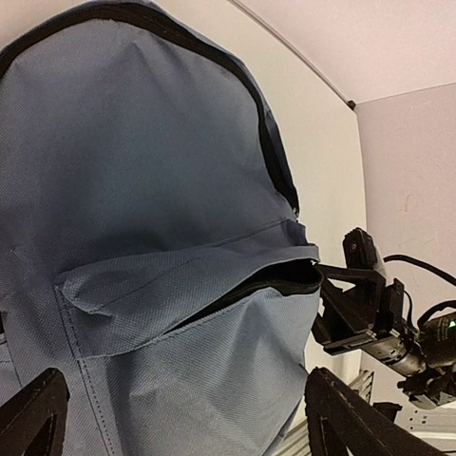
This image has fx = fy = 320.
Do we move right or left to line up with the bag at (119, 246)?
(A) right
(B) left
B
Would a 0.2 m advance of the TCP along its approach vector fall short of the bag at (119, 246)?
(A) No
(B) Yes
A
